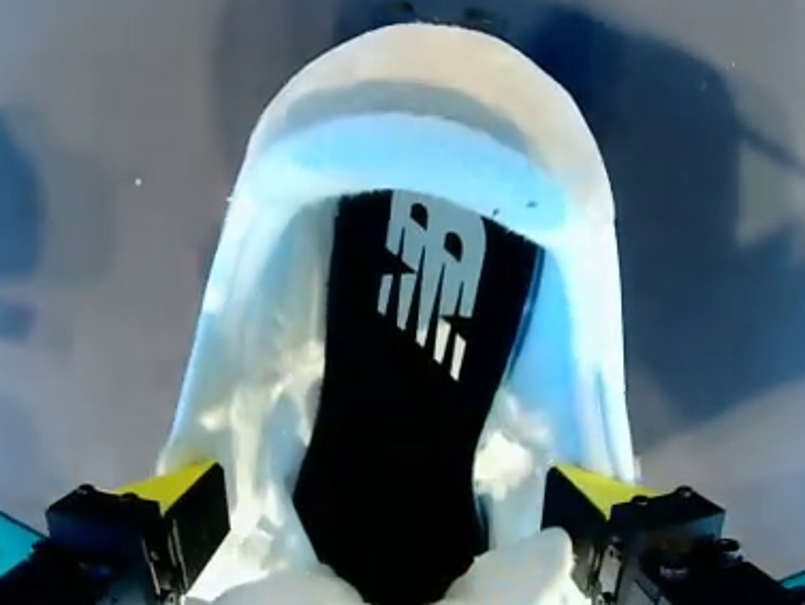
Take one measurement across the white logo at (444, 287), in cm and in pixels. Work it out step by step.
True span ≈ 2.6 cm
Endpoints: (386, 276), (476, 293)
Span in the image = sqrt((476 - 386)^2 + (293 - 276)^2) = 92 px
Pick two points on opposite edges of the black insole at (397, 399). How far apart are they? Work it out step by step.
True span ≈ 5.1 cm
Endpoints: (322, 386), (486, 416)
Span in the image = sqrt((486 - 322)^2 + (416 - 386)^2) = 167 px
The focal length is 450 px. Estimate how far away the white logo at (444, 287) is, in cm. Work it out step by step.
Distance = focal length * true span / span in the image = 450 * 2.6 / 92 = 12.7 cm
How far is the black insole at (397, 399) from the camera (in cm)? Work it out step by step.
Distance = focal length * true span / span in the image = 450 * 5.1 / 167 = 13.7 cm
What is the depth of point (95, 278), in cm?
18.3
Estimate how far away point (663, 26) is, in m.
0.133
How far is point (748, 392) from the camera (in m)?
0.180
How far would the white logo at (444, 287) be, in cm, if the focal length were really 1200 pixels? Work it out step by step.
Distance = focal length * true span / span in the image = 1200 * 2.6 / 92 = 33.9 cm
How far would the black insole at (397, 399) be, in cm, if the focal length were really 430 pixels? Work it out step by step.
Distance = focal length * true span / span in the image = 430 * 5.1 / 167 = 13.1 cm
